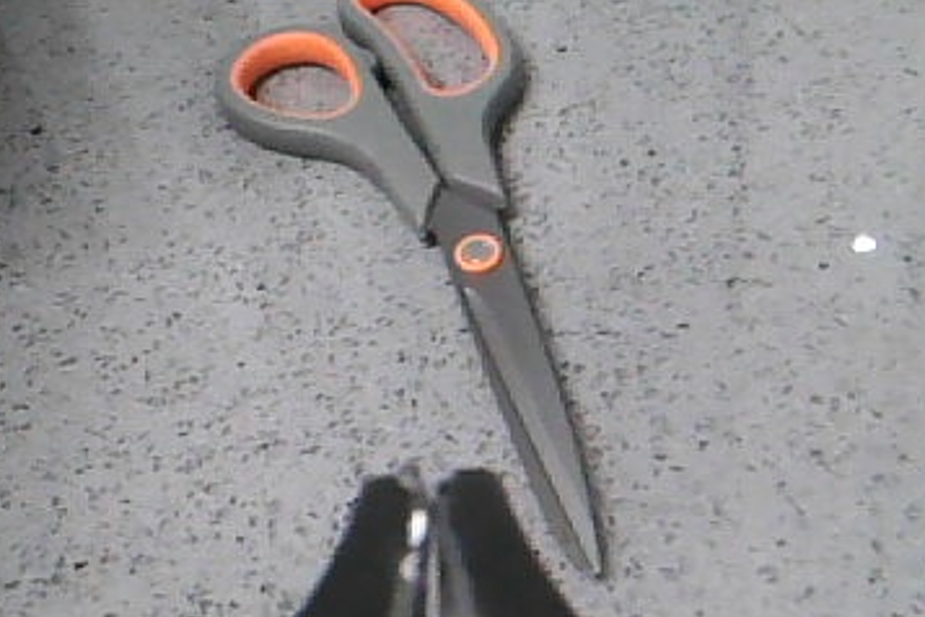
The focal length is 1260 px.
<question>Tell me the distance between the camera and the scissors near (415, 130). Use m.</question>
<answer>About 0.328 metres</answer>
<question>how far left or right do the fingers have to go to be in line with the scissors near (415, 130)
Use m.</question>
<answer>Left: 0.001 metres</answer>
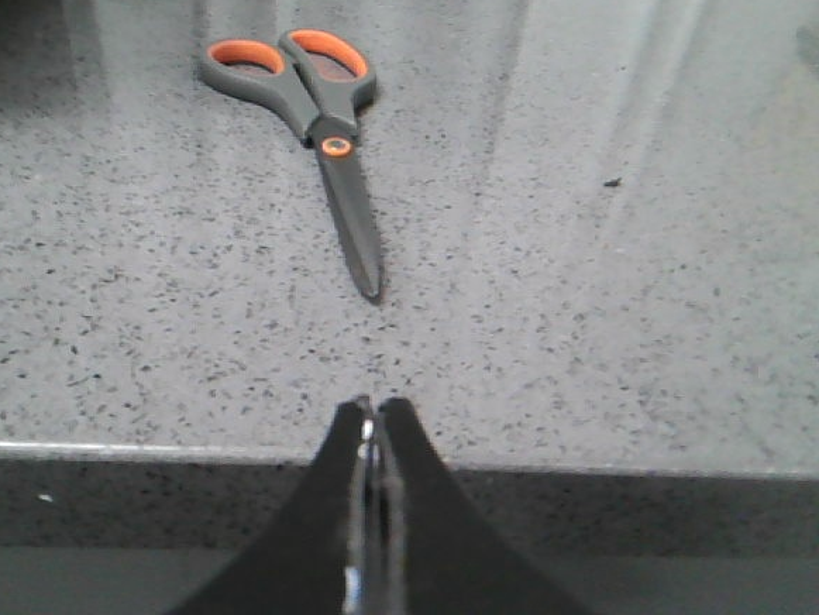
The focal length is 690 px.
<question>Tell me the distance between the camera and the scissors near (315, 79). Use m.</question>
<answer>About 0.306 metres</answer>
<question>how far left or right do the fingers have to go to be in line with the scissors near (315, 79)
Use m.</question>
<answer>Left: 0.024 metres</answer>
